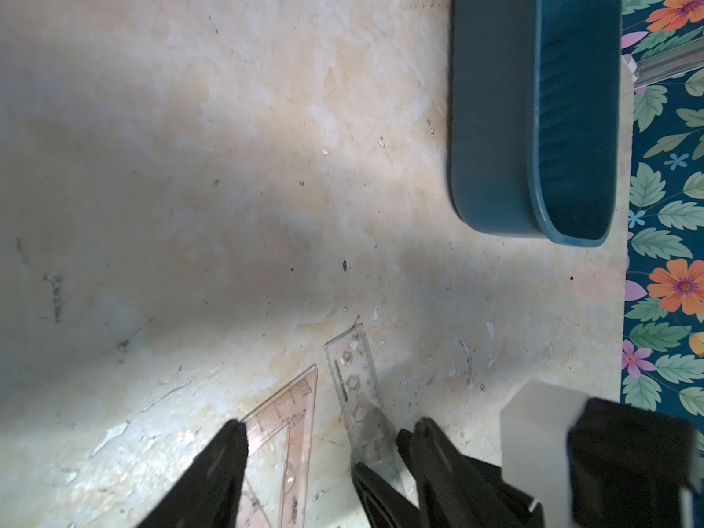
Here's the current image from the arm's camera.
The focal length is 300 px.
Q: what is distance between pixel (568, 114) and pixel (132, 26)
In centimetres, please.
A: 36.0 centimeters.
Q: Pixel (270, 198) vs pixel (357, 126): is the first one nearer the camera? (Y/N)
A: Y.
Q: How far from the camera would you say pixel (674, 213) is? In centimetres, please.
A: 57.4 centimeters.
